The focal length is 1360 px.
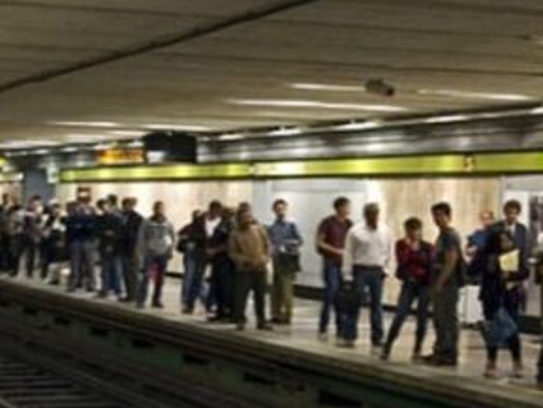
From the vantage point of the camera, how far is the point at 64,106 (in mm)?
19281

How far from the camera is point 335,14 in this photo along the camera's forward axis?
1002cm

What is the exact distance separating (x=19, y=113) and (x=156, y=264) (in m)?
3.24

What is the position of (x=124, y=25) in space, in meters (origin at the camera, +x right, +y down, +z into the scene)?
(-1.20, -1.46, 11.12)

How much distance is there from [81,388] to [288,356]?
2716mm

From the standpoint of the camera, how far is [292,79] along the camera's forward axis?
14794 mm

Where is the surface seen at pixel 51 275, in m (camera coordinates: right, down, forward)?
(-4.53, 1.47, 27.79)

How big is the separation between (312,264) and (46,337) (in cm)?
612

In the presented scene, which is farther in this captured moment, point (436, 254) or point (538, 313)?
point (538, 313)

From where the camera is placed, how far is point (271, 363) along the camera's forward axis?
47.3ft

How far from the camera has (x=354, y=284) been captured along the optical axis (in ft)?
50.6

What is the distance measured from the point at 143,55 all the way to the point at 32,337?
7688 mm

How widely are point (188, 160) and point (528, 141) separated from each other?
660 cm

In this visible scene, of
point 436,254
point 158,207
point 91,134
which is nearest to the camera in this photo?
point 436,254

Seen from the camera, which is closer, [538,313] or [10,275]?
[538,313]

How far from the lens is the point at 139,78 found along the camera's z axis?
15.0 metres

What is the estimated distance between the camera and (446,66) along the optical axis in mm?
13261

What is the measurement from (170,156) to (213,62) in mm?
8959

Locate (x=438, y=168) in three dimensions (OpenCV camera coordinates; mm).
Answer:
(2408, -512, 19765)

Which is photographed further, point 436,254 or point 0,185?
point 0,185

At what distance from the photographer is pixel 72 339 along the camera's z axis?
1965 centimetres

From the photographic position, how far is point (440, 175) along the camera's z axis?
19.8m

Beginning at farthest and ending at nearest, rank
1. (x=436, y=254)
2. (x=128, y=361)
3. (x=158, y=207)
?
1. (x=158, y=207)
2. (x=128, y=361)
3. (x=436, y=254)
